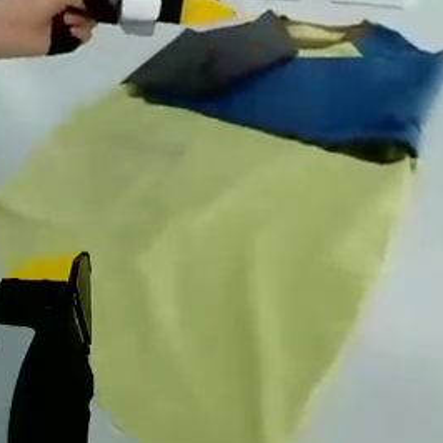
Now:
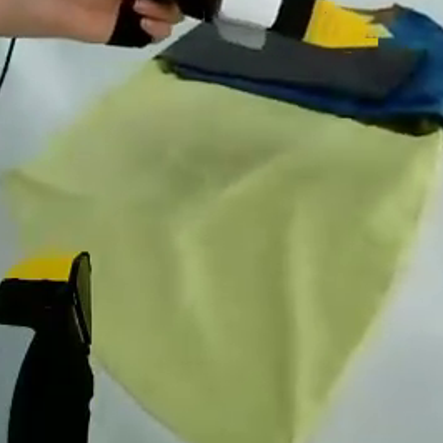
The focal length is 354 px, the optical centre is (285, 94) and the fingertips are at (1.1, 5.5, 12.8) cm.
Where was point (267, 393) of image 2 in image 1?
[238, 416]
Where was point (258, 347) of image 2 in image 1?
[227, 372]
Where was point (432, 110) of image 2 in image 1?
[398, 137]
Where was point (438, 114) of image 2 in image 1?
[405, 140]
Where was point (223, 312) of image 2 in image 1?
[192, 338]
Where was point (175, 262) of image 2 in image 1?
[143, 288]
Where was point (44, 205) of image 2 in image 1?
[17, 229]
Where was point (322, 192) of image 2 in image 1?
[286, 221]
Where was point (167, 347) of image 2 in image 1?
[140, 371]
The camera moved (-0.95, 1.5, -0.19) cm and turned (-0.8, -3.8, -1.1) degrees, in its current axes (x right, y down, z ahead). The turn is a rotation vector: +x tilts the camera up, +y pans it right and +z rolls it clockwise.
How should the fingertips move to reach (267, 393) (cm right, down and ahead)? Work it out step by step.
Same point in image 1: (238, 416)
Lens distortion: too large to triangulate
Depth ≈ 11.8 cm
Right of the camera ≈ -0.8 cm
Down from the camera ≈ 13.7 cm
Offset = (right, down, depth) - fingertips = (-0.8, 13.7, 11.8) - (1.1, 5.5, 12.8) = (-1.9, 8.2, -1.0) cm
Is that point where the fingertips would close? no
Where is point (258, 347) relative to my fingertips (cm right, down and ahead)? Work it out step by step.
Same point in image 1: (227, 372)
Lens distortion: too large to triangulate
Depth ≈ 13.8 cm
Right of the camera ≈ -1.3 cm
Down from the camera ≈ 12.2 cm
Offset = (right, down, depth) - fingertips = (-1.3, 12.2, 13.8) - (1.1, 5.5, 12.8) = (-2.4, 6.7, 1.0) cm
Is that point where the fingertips would close? no
